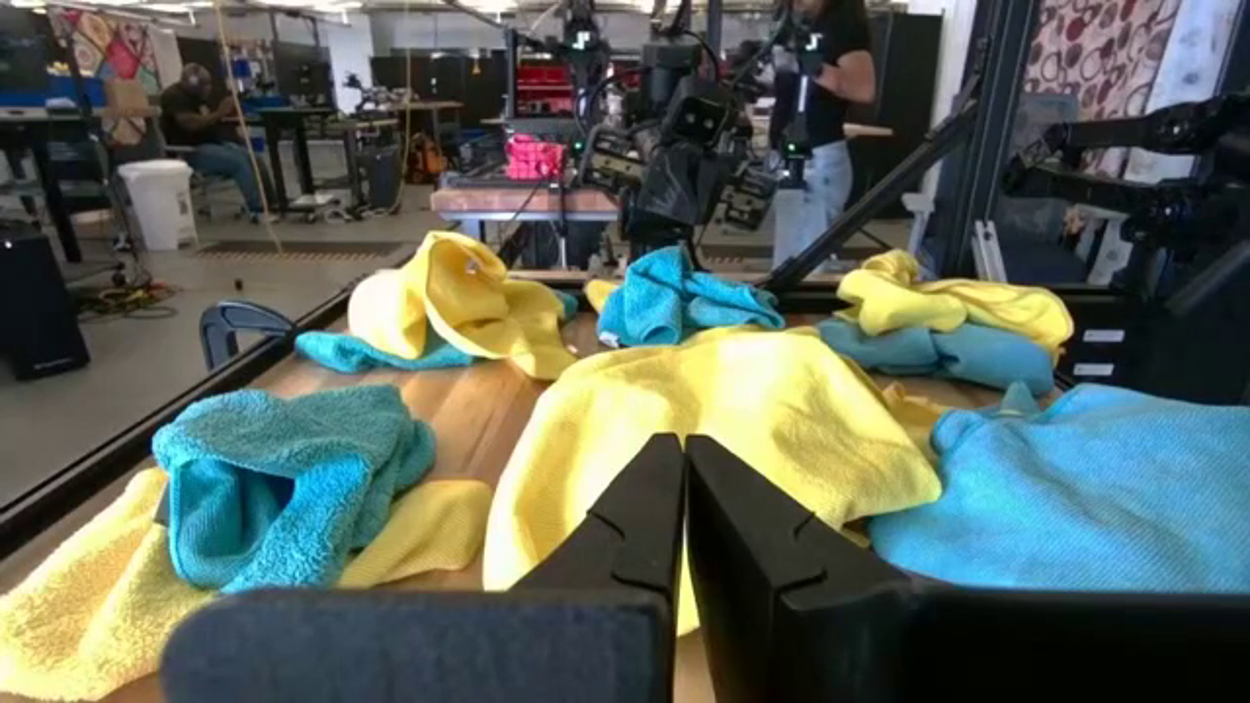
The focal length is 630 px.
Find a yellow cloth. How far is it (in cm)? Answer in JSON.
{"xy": [493, 313], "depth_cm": 64.1}
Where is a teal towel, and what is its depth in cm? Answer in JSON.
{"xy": [288, 469], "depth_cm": 28.9}
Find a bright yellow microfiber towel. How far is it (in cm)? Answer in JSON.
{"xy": [749, 387], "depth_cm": 36.7}
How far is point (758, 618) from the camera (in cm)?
6.4
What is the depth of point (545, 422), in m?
0.341
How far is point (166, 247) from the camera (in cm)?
456.7
